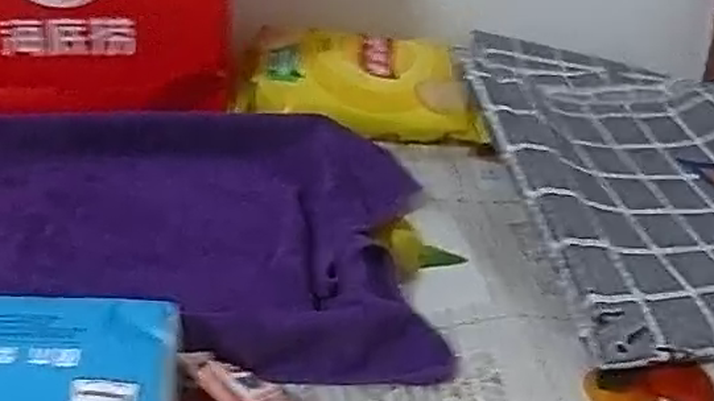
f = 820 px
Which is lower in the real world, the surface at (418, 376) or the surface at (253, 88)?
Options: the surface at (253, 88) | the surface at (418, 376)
the surface at (418, 376)
